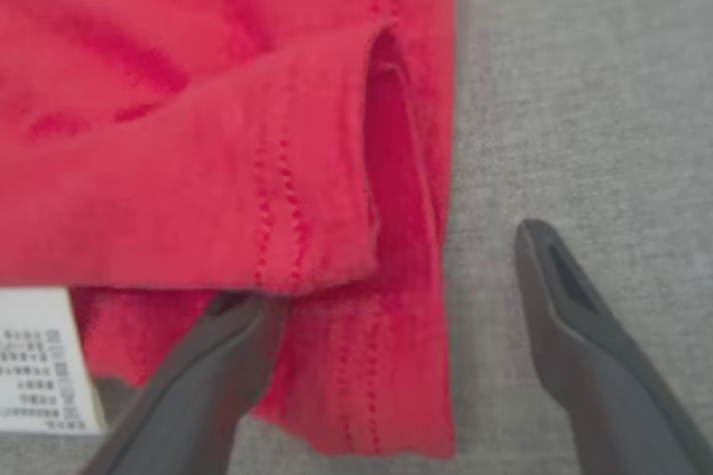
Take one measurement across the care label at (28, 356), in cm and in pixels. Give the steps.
True size ≈ 2.7 cm
Endpoints: (11, 288), (49, 435)
Apparent size = √((49 − 11)² + (435 − 288)²) = 152 px
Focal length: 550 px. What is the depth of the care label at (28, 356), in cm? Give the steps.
Depth = focal length × true size ÷ apparent size = 550 × 2.7 ÷ 152 = 9.8 cm
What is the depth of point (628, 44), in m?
0.110
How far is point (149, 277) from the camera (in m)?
0.092
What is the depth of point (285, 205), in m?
0.087
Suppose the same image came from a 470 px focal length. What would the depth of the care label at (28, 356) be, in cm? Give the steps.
Depth = focal length × true size ÷ apparent size = 470 × 2.7 ÷ 152 = 8.3 cm
